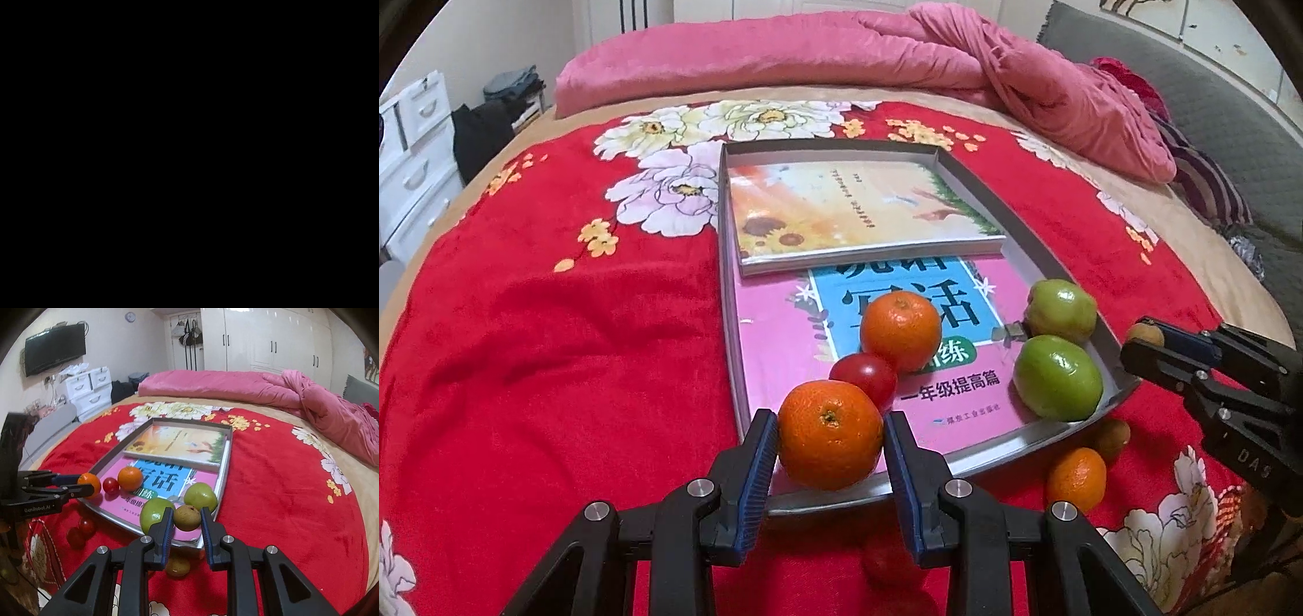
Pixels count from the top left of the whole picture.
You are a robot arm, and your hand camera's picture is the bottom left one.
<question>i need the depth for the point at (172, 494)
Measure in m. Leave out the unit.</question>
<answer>0.217</answer>
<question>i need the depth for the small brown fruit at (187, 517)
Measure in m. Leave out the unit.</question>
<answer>0.105</answer>
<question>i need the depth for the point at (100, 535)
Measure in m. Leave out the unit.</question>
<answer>0.168</answer>
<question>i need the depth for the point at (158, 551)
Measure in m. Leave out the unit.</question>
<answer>0.070</answer>
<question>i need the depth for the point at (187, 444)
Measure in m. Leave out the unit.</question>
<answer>0.306</answer>
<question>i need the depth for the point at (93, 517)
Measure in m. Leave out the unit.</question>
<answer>0.188</answer>
